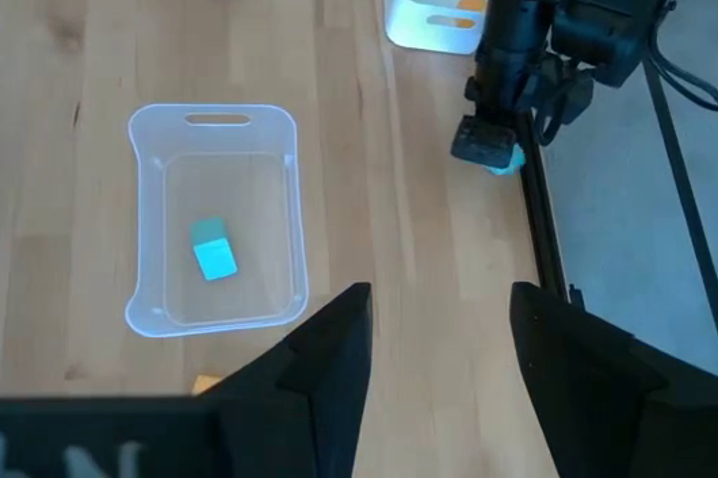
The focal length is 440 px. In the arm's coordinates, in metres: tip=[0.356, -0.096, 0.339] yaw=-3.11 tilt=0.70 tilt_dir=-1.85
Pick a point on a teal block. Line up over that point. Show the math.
Teal block: pixel (212, 248)
Where the gripper would land: (316, 351)
Error right in the image ≈ -0.104 m
Error up in the image ≈ 0.090 m
Image right, in the arm's axes = (cos(yaw), sin(yaw)) = (cos(-3.11), sin(-3.11)) = (-1.000, -0.032)
Image up, in the arm's axes = (-sin(yaw), cos(yaw)) = (0.032, -1.000)
Move = error right × image right + error up × image up = -0.104 × (-1.000, -0.032) + 0.090 × (0.032, -1.000) = (0.107, -0.087) m
Goal = tip + move = (0.356, -0.096) + (0.107, -0.087) = (0.463, -0.183) m
Length of the move = √(0.107² + (-0.087)²) = 0.138 m
Already lined up (within 0.02 m)? 0.138 ≥ 0.02, so no
